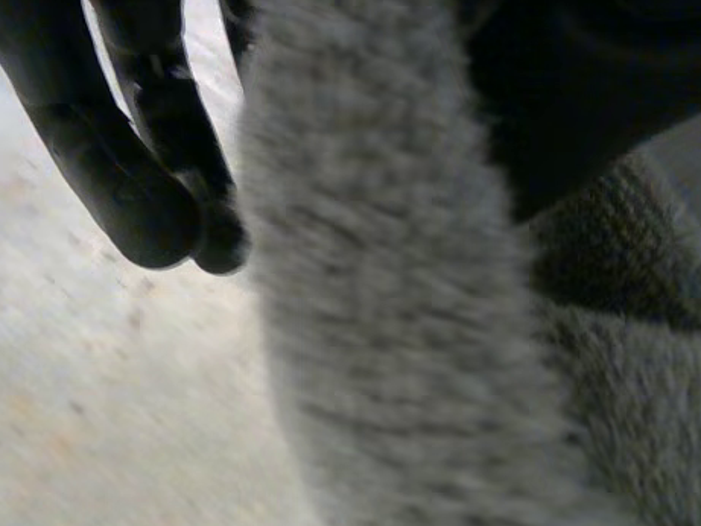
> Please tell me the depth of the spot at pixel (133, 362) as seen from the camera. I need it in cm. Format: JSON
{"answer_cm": 58.6}
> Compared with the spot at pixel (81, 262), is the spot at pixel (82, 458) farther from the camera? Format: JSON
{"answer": false}
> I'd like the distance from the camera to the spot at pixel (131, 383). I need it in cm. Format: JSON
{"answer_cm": 57.7}
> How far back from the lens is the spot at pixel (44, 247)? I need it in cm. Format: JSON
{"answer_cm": 66.2}
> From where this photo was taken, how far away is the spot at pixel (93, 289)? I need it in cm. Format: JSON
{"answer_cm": 62.9}
